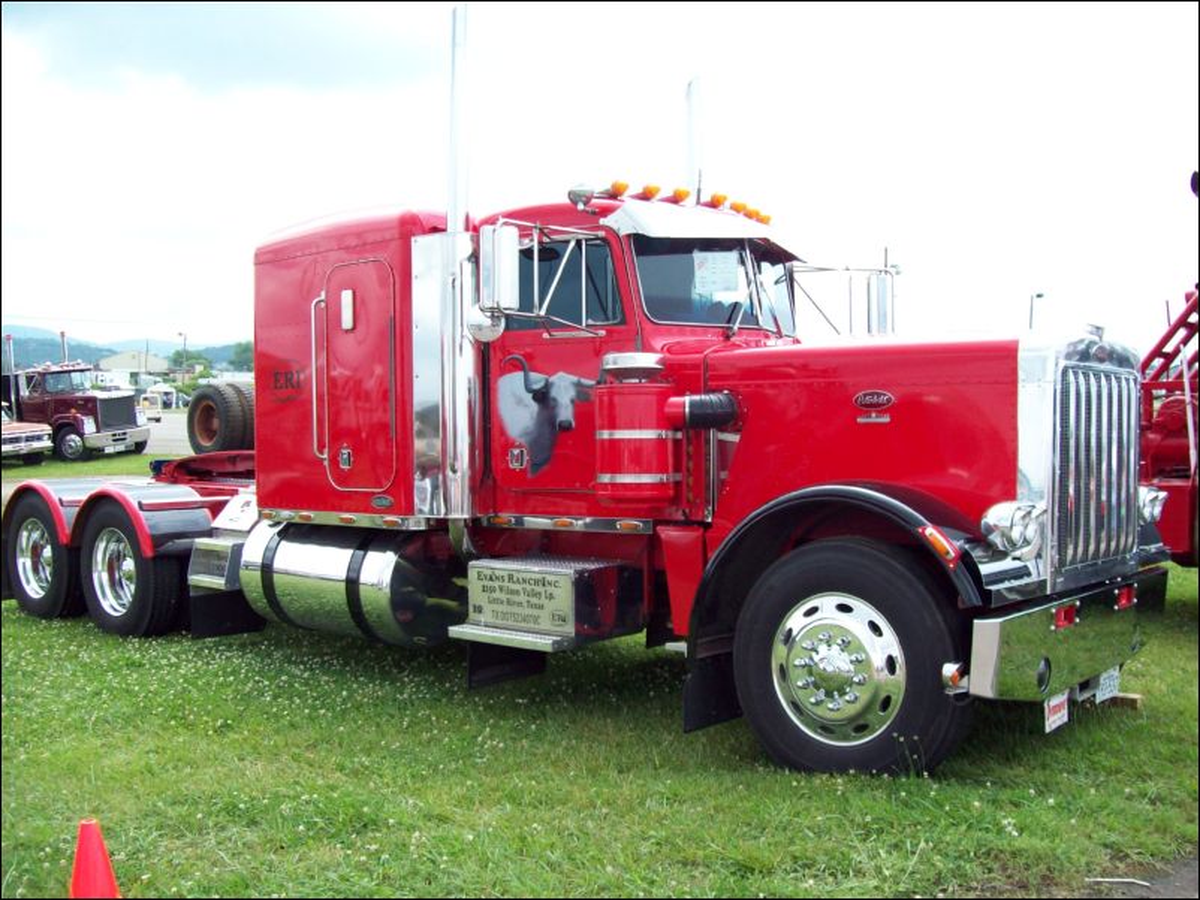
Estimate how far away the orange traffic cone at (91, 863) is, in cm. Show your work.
Opposite edges: (94, 819), (94, 897)
Actual size ~ 23.0 cm
Size in pixels = 897 - 819 = 78 px
Focal length ~ 1200 px
Depth = focal length * actual size / size in pixels = 1200 * 23.0 / 78 = 353.8 cm
